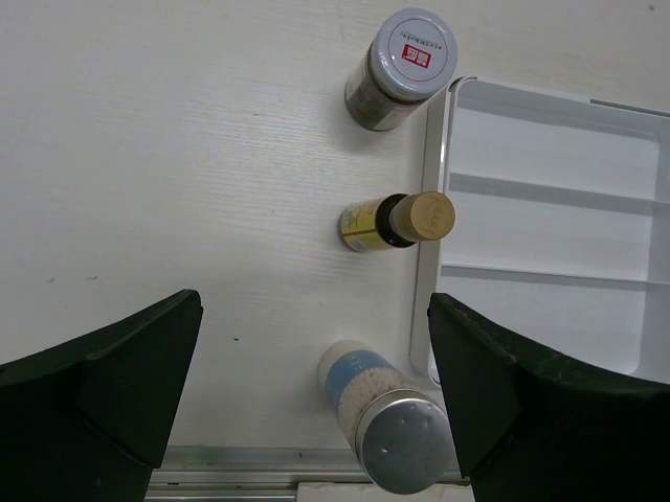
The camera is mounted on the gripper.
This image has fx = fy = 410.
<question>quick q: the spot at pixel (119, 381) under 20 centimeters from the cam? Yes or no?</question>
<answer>yes</answer>
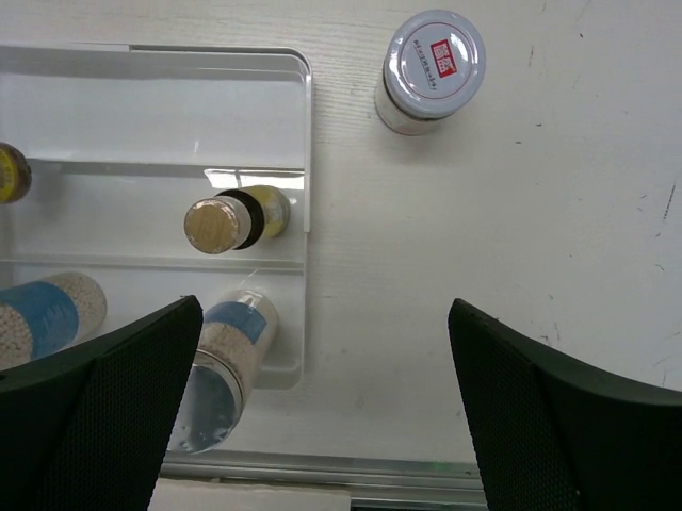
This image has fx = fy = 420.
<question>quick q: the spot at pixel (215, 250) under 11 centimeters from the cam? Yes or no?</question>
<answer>no</answer>
